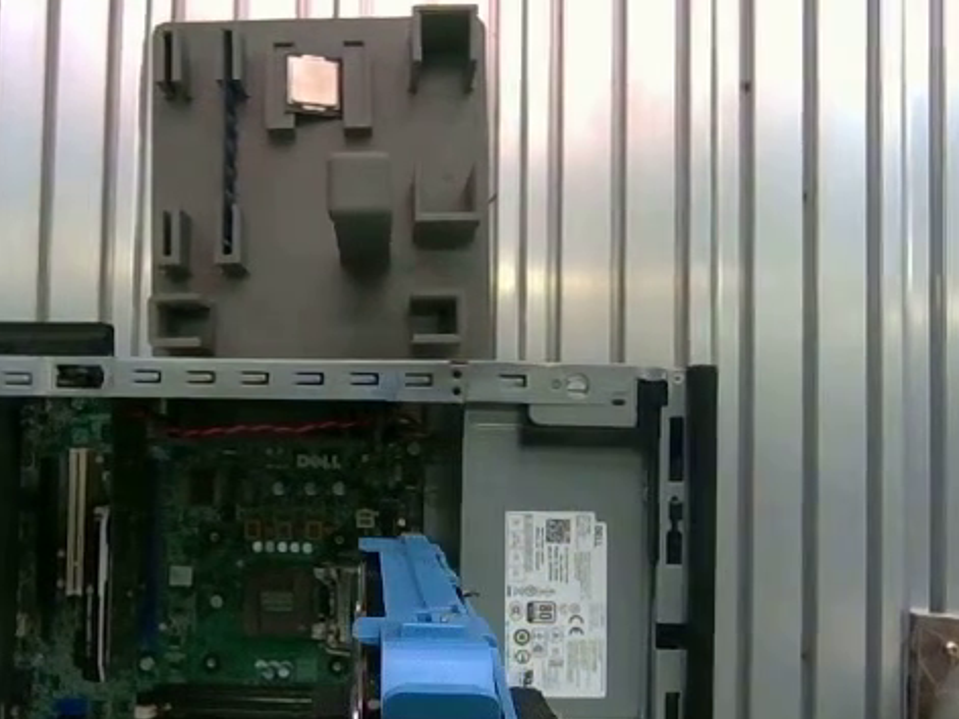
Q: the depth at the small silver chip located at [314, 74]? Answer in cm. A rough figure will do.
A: 49
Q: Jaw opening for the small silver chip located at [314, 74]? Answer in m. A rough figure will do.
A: 0.03
